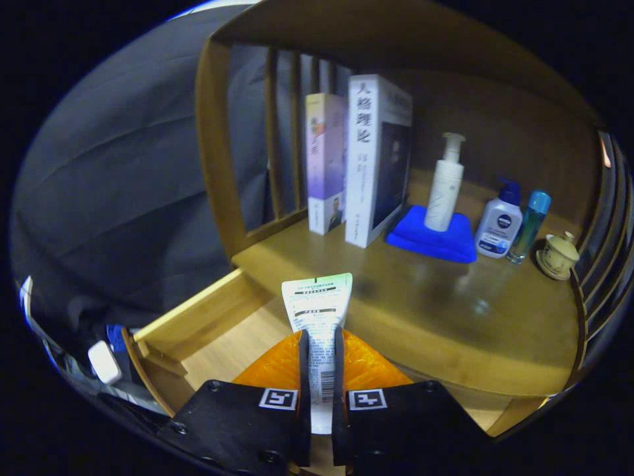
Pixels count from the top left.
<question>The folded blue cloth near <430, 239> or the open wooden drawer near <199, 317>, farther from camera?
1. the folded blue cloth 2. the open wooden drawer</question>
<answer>1</answer>
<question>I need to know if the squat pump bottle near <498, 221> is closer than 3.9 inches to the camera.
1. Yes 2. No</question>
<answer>2</answer>
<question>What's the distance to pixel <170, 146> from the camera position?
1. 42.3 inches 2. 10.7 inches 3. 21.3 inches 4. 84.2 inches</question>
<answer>3</answer>
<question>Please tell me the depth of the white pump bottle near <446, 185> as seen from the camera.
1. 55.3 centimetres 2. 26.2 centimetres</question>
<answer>2</answer>
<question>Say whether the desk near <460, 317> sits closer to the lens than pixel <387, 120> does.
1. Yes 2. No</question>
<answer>1</answer>
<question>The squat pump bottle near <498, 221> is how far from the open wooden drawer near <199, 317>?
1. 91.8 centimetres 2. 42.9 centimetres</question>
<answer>2</answer>
